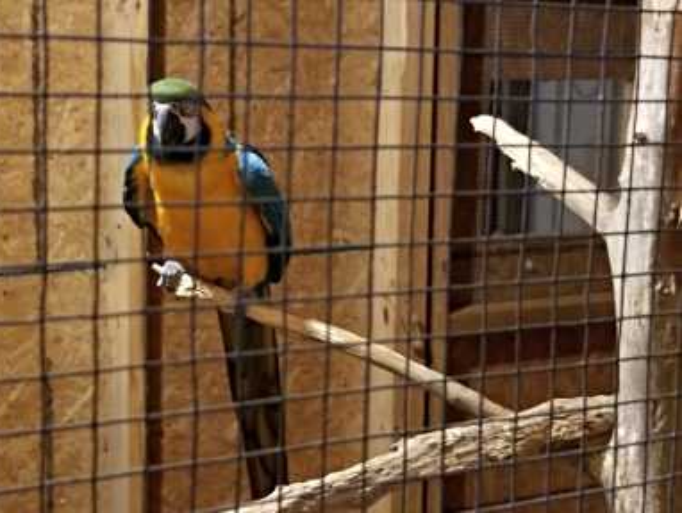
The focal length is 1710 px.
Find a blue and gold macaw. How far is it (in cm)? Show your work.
Location: (220, 247)
Endpoints: (170, 79), (284, 479)
Apparent size = √((284 − 170)² + (479 − 79)²) = 416 px
Actual size ≈ 62.2 cm
Depth = focal length × actual size ÷ apparent size = 1710 × 62.2 ÷ 416 = 255.7 cm
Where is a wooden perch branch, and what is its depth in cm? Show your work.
Location: (350, 345)
Endpoints: (182, 281), (511, 413)
Apparent size = √((511 − 182)² + (413 − 281)²) = 354 px
Actual size ≈ 46.5 cm
Depth = focal length × actual size ÷ apparent size = 1710 × 46.5 ÷ 354 = 224.6 cm
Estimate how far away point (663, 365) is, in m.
2.188
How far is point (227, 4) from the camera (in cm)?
278.3
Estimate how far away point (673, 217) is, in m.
2.152
